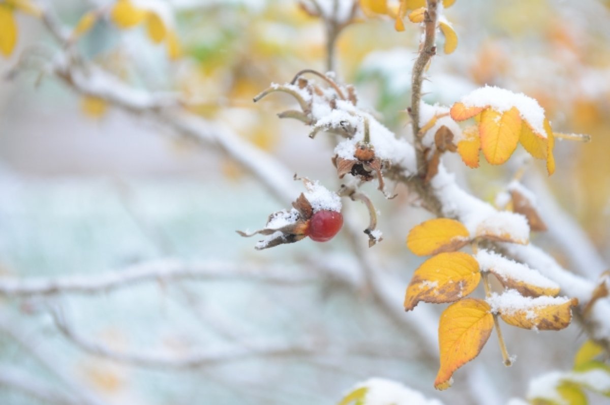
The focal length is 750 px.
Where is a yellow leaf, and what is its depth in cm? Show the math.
Pixel: (461, 336)
Endpoints: (438, 388), (478, 299)
Apparent span = sqrt((478 - 438)^2 + (388 - 299)^2) = 98 px
Physical span ≈ 3.4 cm
Depth = focal length * physical span / apparent span = 750 * 3.4 / 98 = 26.0 cm
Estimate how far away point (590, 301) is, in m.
0.31
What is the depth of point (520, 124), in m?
0.26
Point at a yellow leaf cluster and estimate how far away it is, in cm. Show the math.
Pixel: (502, 136)
Endpoints: (452, 118), (552, 148)
Apparent span = sqrt((552 - 452)^2 + (148 - 118)^2) = 104 px
Physical span ≈ 3.7 cm
Depth = focal length * physical span / apparent span = 750 * 3.7 / 104 = 26.7 cm
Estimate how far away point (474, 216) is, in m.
0.30
